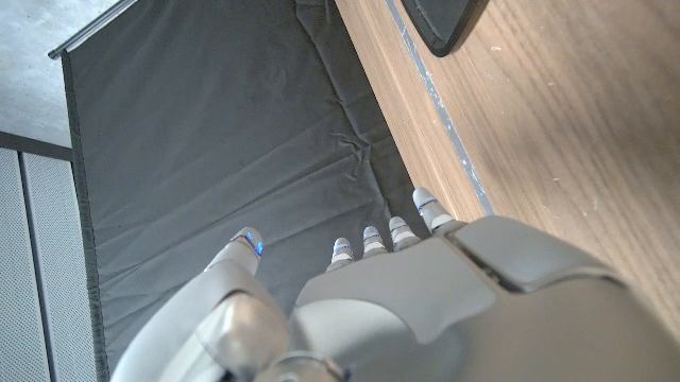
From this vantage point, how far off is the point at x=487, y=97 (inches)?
7.0 inches
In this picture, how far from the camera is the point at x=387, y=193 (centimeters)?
51.3 centimeters
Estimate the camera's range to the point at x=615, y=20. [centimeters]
9.1 centimeters
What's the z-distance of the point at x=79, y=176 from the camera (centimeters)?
68.0 centimeters
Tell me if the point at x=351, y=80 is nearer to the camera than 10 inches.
No
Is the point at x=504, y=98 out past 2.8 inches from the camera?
Yes
